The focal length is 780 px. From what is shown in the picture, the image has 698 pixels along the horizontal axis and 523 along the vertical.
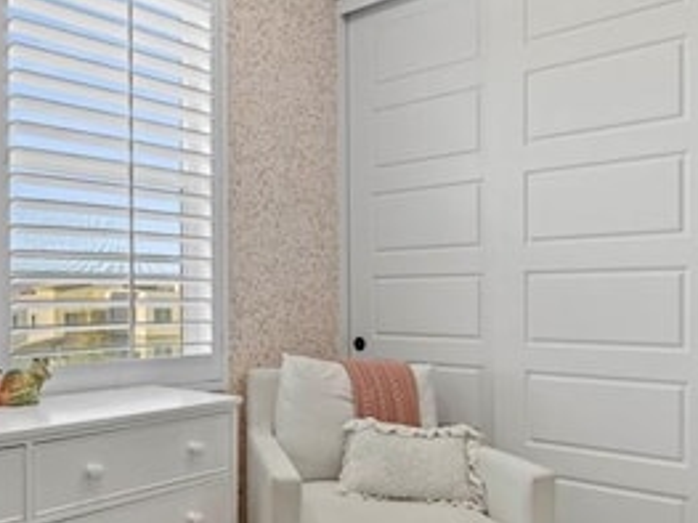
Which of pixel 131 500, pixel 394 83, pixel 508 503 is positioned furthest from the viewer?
pixel 394 83

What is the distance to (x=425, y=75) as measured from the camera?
3.37 metres

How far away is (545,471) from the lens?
2308mm

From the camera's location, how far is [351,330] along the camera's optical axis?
11.7 feet

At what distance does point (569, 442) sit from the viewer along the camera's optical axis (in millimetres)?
2944

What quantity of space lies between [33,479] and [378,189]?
6.95ft

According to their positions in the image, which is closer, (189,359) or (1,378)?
(1,378)

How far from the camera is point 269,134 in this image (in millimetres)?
3206

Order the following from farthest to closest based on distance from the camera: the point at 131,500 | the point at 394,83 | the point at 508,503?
the point at 394,83
the point at 508,503
the point at 131,500

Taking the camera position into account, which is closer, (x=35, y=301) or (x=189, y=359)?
(x=35, y=301)

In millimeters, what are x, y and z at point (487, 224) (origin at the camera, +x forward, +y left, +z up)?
(3175, -507, 138)

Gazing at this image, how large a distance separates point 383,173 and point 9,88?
1.71 meters

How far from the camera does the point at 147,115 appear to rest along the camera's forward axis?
2.64m

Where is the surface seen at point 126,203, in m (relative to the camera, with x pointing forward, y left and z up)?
(2.56, 0.76, 0.20)

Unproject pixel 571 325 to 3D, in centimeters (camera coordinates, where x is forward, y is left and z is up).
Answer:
(295, -77, -23)

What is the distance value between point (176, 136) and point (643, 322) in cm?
172

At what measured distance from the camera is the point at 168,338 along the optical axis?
2.71 metres

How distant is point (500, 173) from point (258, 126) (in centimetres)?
95

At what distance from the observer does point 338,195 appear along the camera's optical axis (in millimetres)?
3559

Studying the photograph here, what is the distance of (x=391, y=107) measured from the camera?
3469 mm

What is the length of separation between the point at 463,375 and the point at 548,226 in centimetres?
67

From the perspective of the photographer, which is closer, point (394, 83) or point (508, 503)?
point (508, 503)

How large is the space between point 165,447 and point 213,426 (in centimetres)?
19
